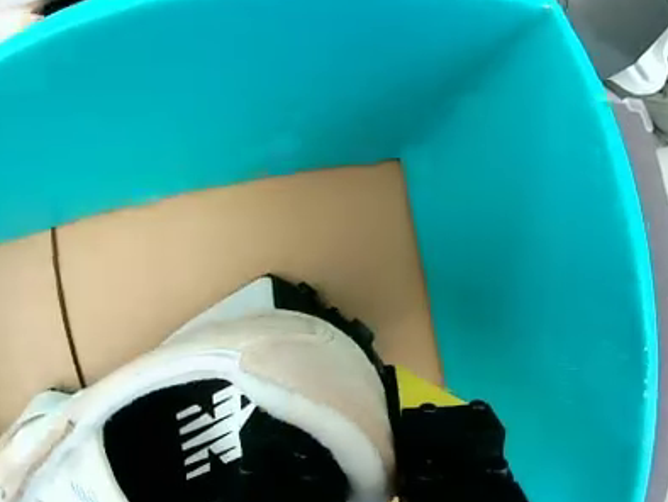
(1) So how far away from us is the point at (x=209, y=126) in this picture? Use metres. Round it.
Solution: 0.11 metres
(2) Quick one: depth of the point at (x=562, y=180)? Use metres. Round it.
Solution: 0.08 metres
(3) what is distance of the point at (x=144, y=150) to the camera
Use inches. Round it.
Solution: 5 inches
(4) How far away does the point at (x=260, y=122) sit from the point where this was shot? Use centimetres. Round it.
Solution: 12 centimetres
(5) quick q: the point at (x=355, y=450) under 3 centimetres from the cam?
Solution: no
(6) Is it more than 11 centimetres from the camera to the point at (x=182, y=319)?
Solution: yes
